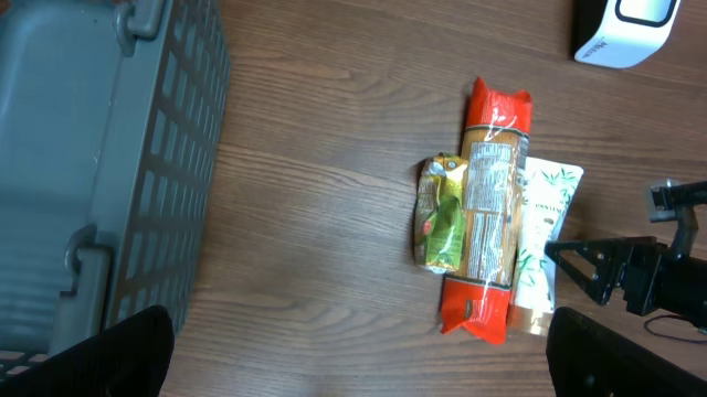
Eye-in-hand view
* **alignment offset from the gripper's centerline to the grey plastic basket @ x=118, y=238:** Left 117 mm, then down 23 mm.
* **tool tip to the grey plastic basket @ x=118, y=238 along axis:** 78 mm.
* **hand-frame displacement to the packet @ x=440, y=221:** Right 91 mm, then down 120 mm, then forward 268 mm.
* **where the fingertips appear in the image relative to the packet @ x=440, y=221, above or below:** Below.
